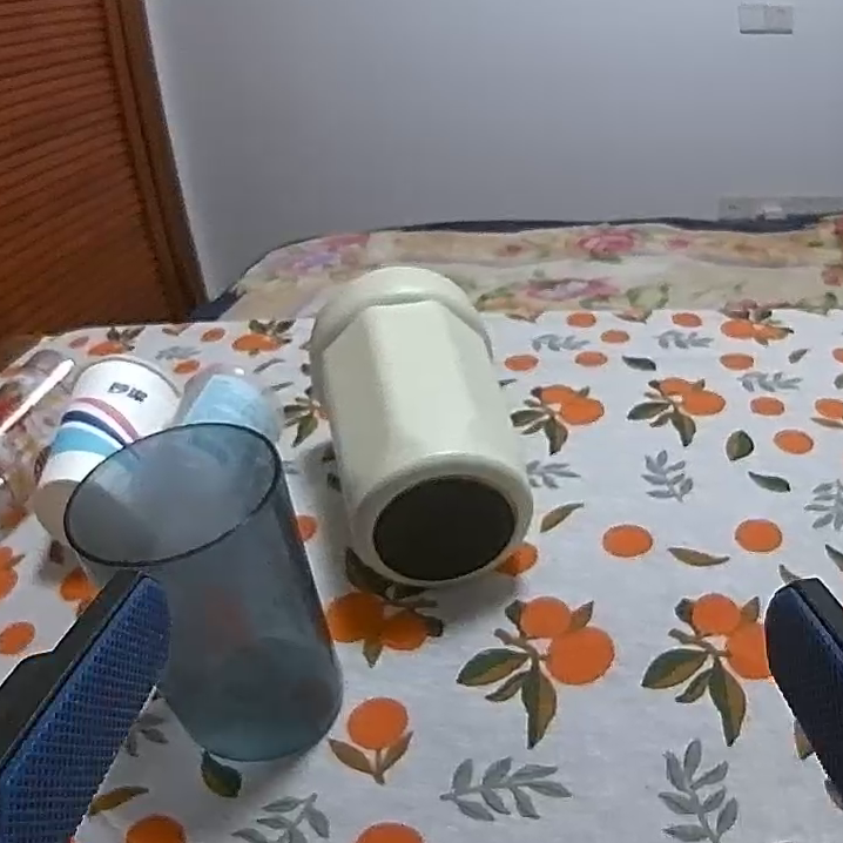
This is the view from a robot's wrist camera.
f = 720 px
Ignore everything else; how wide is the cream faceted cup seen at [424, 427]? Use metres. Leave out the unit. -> 0.070
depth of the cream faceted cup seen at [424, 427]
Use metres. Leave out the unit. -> 0.259
